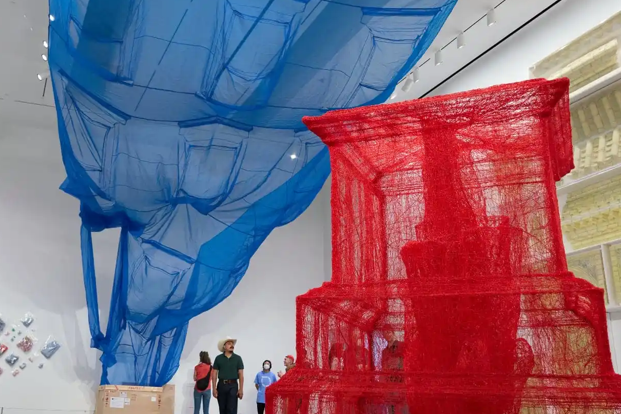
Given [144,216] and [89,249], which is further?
[89,249]

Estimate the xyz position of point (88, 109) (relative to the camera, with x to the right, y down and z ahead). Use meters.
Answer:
(-1.67, -0.74, 4.91)

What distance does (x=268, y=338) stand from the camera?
41.7 ft

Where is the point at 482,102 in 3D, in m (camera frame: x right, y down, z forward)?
(0.90, -0.56, 3.66)

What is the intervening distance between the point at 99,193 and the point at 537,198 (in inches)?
131

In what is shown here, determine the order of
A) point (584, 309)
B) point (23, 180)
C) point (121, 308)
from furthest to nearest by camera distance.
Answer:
point (23, 180), point (121, 308), point (584, 309)

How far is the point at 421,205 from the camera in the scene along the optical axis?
12.5ft

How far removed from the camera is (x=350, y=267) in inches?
148

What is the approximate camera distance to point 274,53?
502 cm

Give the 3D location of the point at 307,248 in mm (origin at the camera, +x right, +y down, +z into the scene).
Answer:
(-85, 807, 13575)

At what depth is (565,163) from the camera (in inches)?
160

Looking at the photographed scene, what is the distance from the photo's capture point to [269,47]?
16.3 feet

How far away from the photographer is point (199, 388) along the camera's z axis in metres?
9.29

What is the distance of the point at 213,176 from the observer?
5355 millimetres

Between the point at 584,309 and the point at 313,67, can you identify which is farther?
the point at 313,67

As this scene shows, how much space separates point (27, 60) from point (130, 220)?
498 centimetres

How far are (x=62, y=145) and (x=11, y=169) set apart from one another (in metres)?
7.07

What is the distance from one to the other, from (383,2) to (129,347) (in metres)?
4.58

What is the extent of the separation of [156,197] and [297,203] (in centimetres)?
118

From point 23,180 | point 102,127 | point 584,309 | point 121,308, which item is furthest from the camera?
point 23,180

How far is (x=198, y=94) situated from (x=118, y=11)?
85 centimetres

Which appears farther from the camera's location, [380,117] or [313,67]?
[313,67]

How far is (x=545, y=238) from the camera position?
3483 millimetres
